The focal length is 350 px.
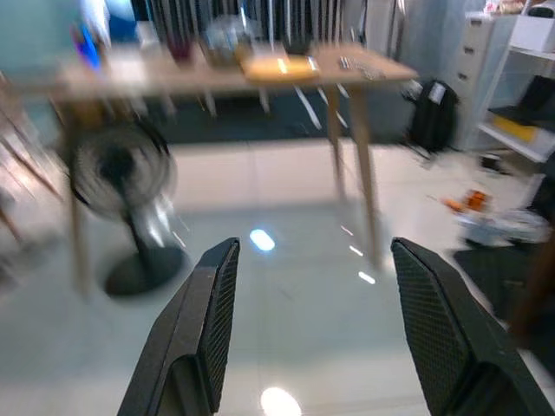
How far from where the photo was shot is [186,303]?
3.03 inches

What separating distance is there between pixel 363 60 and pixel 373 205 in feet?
1.513

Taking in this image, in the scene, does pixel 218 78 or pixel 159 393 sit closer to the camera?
pixel 159 393

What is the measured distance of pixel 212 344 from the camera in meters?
0.073

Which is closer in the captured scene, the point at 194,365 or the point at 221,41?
the point at 194,365

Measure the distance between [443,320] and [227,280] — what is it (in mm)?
51

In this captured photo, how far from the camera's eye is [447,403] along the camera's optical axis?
7.6 cm

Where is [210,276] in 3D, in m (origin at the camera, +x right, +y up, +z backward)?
(-0.016, -0.018, -0.084)

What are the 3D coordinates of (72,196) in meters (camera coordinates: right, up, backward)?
(-0.630, 0.016, -1.073)

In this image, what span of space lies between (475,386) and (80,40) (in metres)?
1.518

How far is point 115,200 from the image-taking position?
1.073 m

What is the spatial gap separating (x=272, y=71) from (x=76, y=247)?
0.835 m

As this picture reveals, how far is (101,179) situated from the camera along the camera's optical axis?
3.486ft

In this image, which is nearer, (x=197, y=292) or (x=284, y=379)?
(x=197, y=292)

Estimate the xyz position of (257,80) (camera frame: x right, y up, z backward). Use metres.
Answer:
(-0.052, 0.308, -0.890)

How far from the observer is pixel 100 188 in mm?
1063

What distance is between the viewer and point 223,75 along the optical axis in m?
0.943

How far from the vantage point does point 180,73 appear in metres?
0.986

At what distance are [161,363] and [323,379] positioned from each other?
97.5cm

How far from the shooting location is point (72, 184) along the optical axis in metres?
1.028
